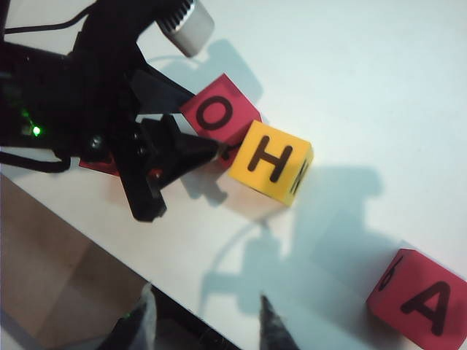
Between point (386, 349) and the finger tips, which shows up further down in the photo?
point (386, 349)
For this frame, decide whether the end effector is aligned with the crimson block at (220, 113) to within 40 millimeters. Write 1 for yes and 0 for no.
1
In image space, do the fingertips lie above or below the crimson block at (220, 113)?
below
